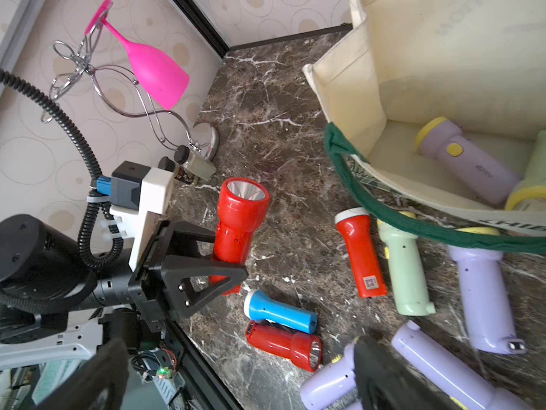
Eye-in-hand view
Operator: How far ahead of your fingertips is the bagged lilac flashlight at column 467, row 164, counting only the way the gripper faces?
a: 0.225 m
b: 0.028 m
c: 0.056 m
d: 0.112 m
Robot: a
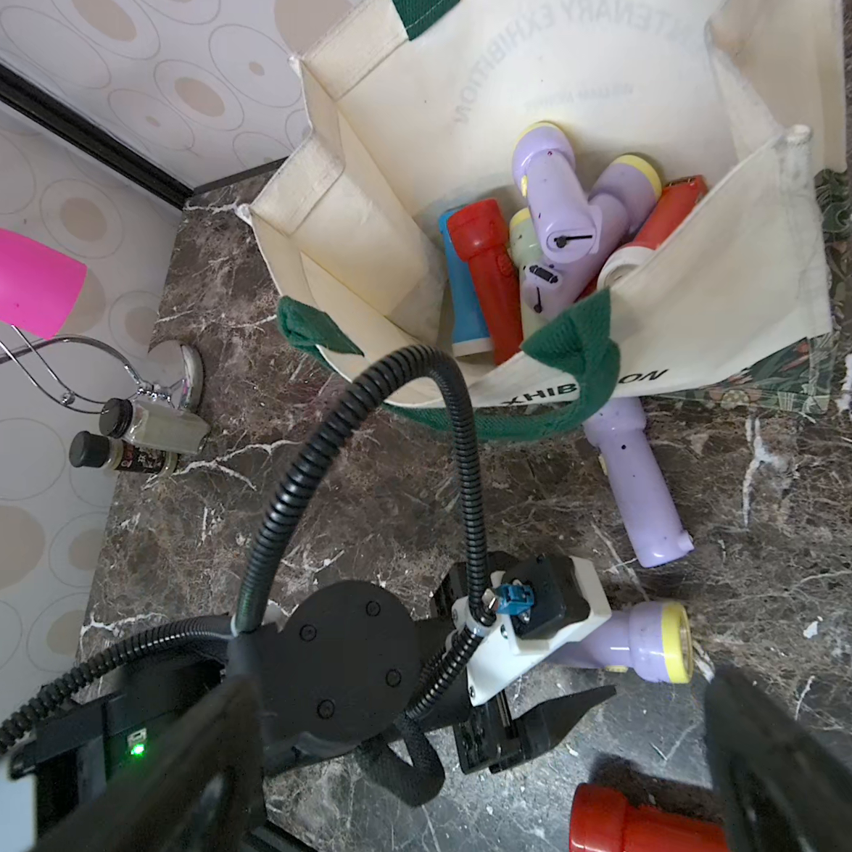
Operator: How far ahead of your fingertips is the cream tote bag at column 767, row 238, counting only the way the gripper faces?
a: 0.207 m
b: 0.124 m
Robot: b
